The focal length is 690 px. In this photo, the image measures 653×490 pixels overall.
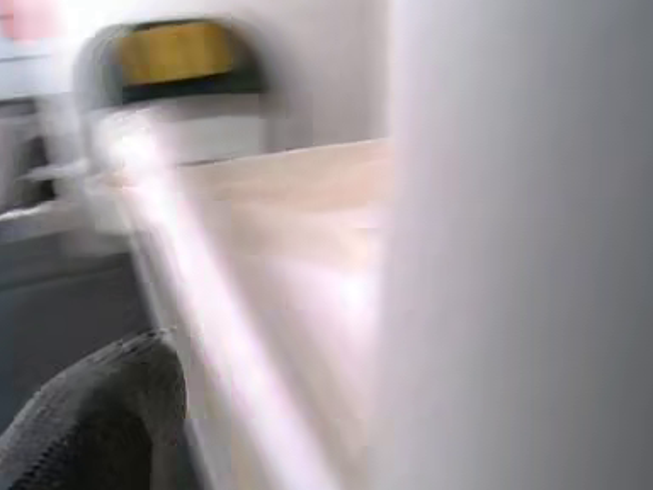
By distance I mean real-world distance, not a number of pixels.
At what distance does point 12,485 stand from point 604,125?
0.07 metres

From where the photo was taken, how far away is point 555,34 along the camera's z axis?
80 millimetres

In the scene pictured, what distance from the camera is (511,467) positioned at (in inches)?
2.40

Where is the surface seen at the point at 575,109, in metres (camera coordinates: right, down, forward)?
(0.028, -0.015, 0.078)

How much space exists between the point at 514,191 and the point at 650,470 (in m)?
0.04

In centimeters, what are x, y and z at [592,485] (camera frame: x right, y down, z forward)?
(2.2, 2.0, 5.5)

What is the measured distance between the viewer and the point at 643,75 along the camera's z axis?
0.239 ft

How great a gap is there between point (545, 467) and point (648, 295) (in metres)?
0.02

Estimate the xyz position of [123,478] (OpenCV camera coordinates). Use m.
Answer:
(-0.022, 0.026, 0.075)

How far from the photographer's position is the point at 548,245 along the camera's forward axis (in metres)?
0.08

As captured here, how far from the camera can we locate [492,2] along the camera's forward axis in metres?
0.09

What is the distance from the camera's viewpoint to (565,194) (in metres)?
0.08

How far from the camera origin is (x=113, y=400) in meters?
0.08

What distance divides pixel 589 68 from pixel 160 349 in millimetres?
61

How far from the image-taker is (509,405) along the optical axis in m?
0.06

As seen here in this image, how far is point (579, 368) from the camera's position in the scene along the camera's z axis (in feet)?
0.18
